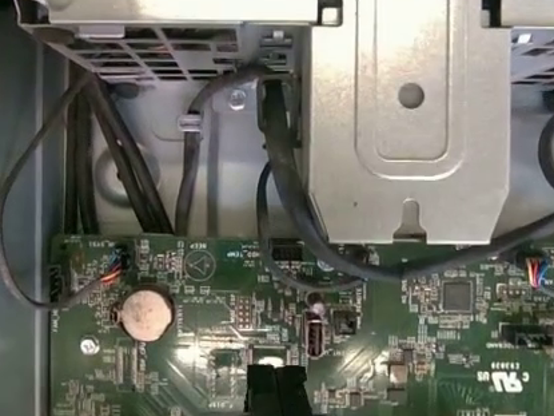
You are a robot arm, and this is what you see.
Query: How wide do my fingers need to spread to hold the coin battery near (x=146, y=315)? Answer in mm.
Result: Roughly 22 millimeters.
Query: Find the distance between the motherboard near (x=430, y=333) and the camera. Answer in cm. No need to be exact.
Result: Roughly 21 centimeters.
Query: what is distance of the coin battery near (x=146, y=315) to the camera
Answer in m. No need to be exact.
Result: Roughly 0.21 meters.
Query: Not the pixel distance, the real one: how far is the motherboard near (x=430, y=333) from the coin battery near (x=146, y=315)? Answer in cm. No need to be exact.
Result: Roughly 11 centimeters.
